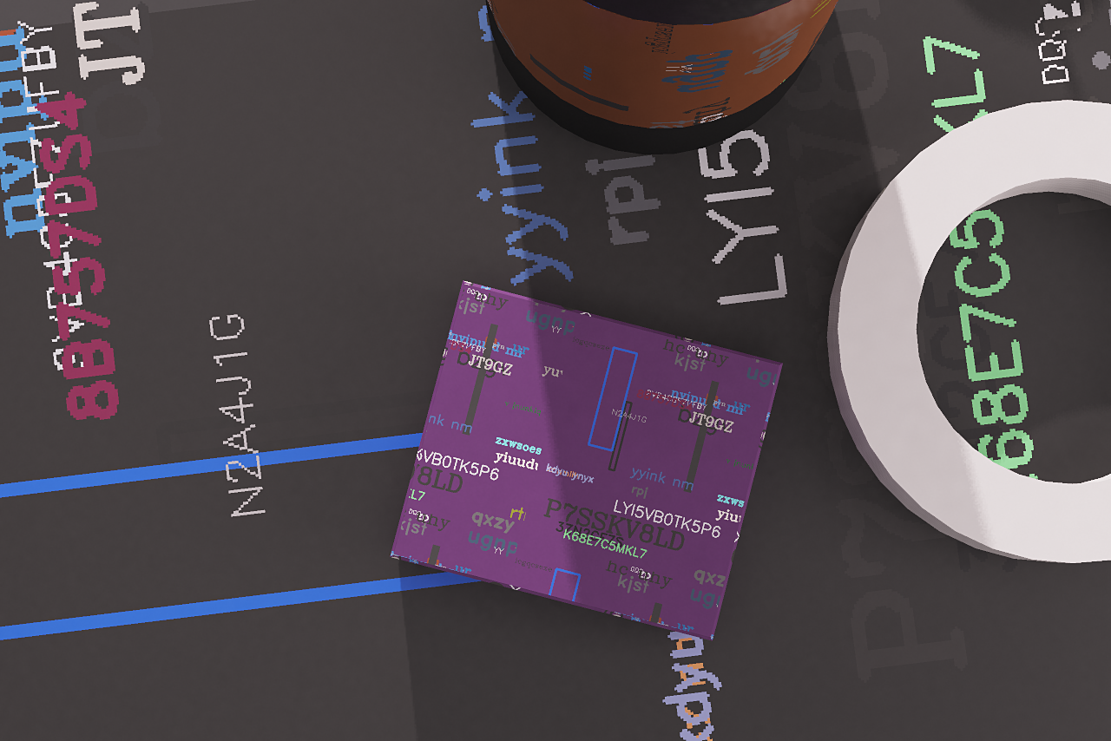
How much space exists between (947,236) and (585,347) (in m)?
0.094

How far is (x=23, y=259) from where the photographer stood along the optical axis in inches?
24.15

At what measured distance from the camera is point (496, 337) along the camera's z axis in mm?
583

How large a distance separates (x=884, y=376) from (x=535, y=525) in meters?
0.093

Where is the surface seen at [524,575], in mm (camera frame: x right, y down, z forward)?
(-7, 50, 579)

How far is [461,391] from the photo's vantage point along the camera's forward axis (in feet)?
1.911

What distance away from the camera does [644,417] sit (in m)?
0.582

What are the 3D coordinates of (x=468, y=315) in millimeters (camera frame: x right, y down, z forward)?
(-21, -14, 584)

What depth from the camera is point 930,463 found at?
585 millimetres

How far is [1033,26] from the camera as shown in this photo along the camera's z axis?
2.025 feet

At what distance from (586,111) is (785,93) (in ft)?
0.221

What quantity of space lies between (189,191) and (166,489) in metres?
0.077

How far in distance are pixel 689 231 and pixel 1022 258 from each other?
0.282 ft

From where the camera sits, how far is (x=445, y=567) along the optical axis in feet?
1.901

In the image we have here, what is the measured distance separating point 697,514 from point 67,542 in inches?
6.38

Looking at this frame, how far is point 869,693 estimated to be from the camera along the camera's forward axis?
60.5cm

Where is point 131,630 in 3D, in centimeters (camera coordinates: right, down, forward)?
(-10.8, 6.6, 60.7)

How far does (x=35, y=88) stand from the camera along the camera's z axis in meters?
0.617
